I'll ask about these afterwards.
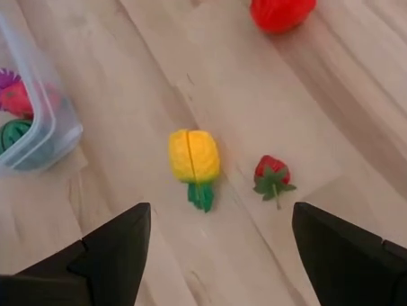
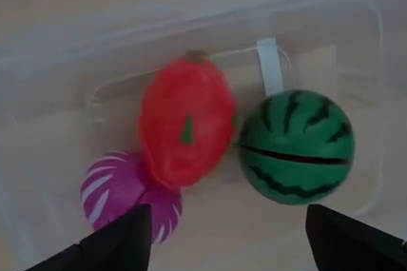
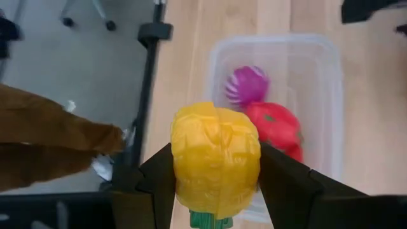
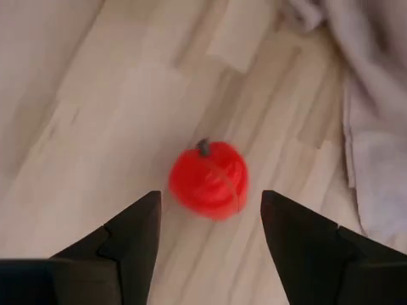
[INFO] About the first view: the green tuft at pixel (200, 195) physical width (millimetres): 24
